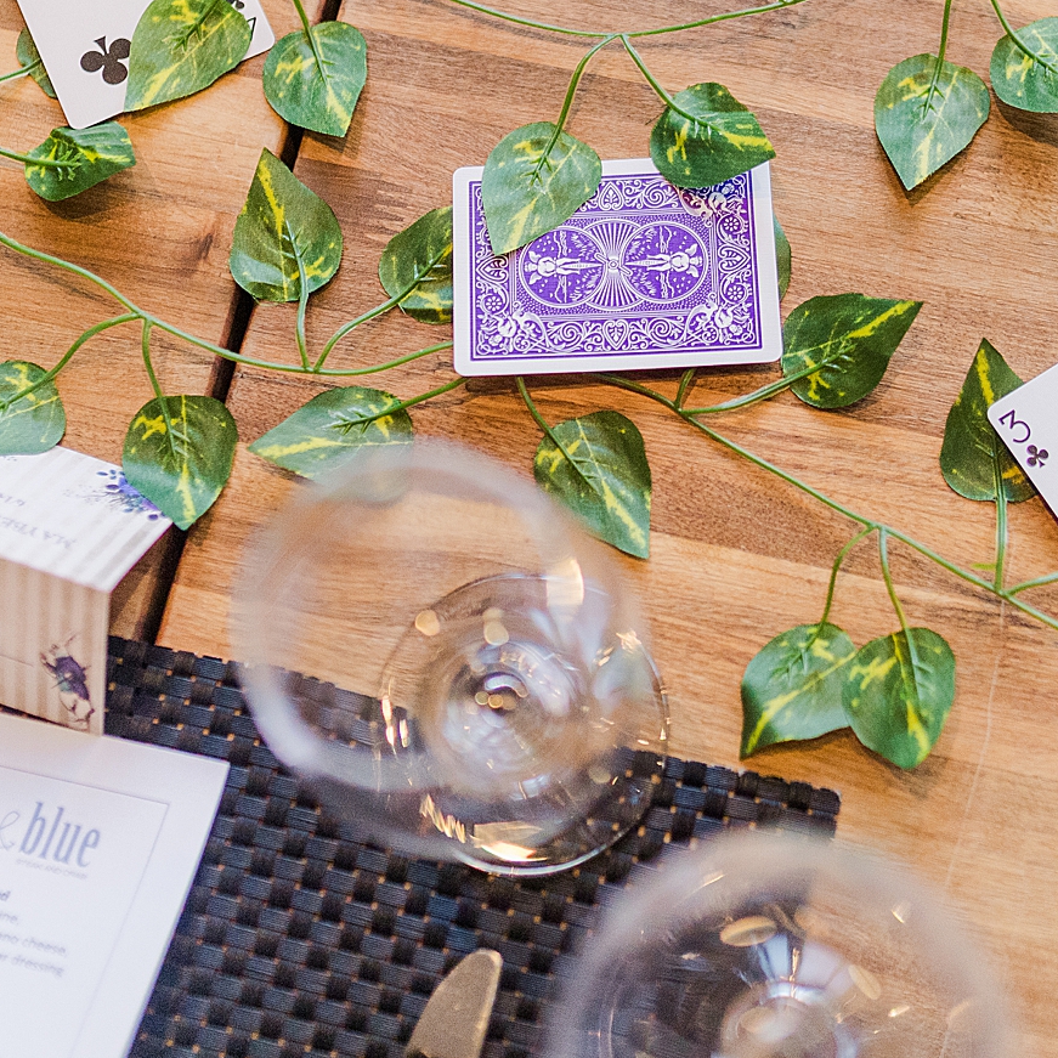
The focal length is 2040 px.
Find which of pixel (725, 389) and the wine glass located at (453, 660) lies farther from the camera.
Pixel (725, 389)

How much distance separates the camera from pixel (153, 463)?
542 mm

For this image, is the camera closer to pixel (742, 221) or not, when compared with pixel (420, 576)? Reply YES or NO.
NO

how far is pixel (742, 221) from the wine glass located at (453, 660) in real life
147 mm

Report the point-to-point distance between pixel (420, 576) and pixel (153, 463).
118 mm

